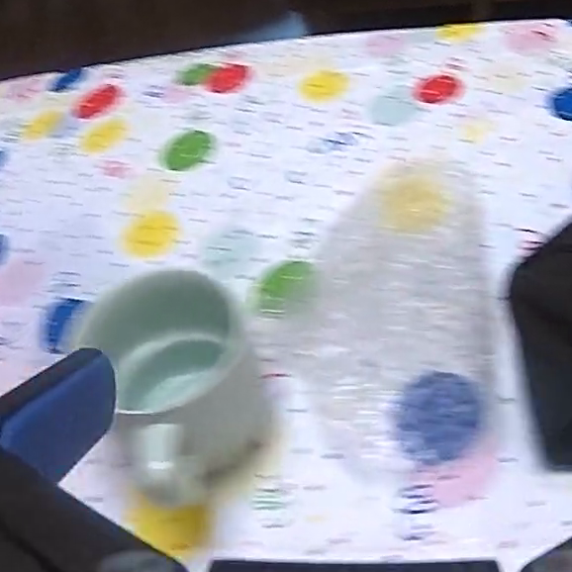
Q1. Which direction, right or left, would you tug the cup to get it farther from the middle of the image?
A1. left

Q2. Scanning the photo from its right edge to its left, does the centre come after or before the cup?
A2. before

